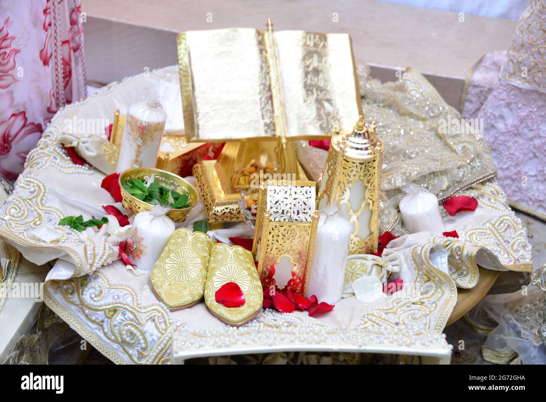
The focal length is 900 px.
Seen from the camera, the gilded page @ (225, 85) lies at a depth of 5 feet.
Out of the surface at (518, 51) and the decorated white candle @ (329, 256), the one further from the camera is the surface at (518, 51).
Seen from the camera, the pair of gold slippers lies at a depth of 5 feet.
